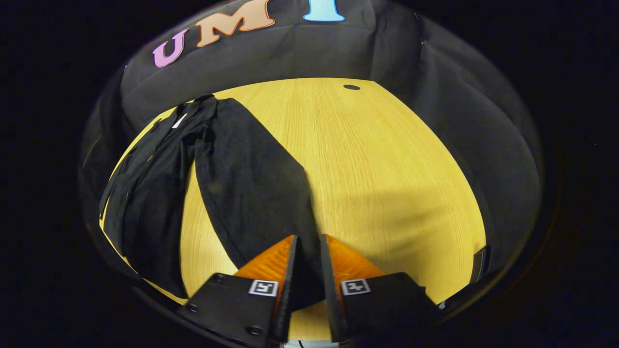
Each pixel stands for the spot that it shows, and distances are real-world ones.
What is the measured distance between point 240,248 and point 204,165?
0.516ft

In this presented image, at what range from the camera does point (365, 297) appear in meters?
0.055

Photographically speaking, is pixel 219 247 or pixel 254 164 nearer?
pixel 219 247

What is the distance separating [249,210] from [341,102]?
347 millimetres

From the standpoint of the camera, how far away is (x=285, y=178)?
7.88 inches

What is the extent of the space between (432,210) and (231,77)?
85.7cm

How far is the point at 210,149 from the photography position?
0.231m

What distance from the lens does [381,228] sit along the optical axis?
15.9cm

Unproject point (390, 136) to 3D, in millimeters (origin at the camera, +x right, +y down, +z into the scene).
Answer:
(158, -111, 250)

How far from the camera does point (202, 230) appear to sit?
16.1 cm

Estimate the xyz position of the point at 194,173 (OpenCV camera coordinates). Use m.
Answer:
(-0.184, -0.030, 0.215)

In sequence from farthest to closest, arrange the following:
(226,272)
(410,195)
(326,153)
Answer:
(326,153) > (410,195) > (226,272)

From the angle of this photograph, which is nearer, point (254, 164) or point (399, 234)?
point (399, 234)

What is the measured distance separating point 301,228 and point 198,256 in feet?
0.444

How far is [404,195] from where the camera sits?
0.182m

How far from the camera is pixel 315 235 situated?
0.153 metres

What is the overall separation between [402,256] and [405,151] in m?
0.193

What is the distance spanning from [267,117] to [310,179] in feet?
0.671

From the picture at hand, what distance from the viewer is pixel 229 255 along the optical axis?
0.472 ft

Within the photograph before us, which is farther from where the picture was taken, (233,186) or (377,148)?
(377,148)

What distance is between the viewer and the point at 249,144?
0.237 meters

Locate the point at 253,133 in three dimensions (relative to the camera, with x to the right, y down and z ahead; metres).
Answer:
(-0.091, -0.111, 0.253)

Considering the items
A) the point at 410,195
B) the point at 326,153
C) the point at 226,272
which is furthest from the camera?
the point at 326,153
